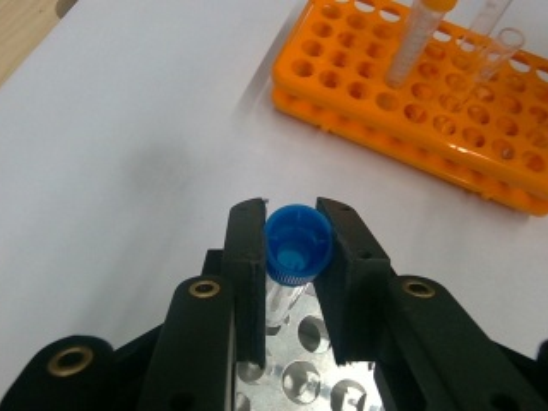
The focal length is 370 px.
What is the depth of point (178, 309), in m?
0.067
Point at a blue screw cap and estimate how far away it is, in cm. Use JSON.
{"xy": [298, 249], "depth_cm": 9.2}
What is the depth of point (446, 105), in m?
0.287
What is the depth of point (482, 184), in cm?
28.4
